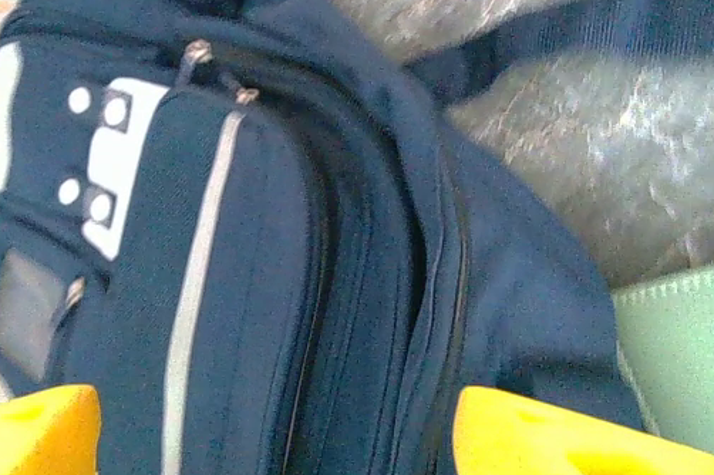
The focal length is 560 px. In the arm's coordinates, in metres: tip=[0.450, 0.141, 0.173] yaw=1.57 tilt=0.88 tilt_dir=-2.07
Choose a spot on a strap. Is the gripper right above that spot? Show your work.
Strap: at (630, 23)
Going straight down, the gripper lands at: (506, 316)
Offset right in the picture ≈ 0.011 m
Offset up in the picture ≈ 0.087 m
Picture right, in the arm's axes = (cos(yaw), sin(yaw)) = (cos(1.57), sin(1.57)) = (0.001, 1.000)
Picture up, in the arm's axes = (-sin(yaw), cos(yaw)) = (-1.000, 0.001)
Move = offset right * picture right + offset up * picture up = 0.011 * (0.001, 1.000) + 0.087 * (-1.000, 0.001) = (-0.087, 0.011) m
New position = tip + move = (0.450, 0.141) + (-0.087, 0.011) = (0.363, 0.152) m
Distance to move = sqrt((-0.087)^2 + 0.011^2) = 0.088 m
Lined up (within 0.02 m)? 0.088 >= 0.02, so no
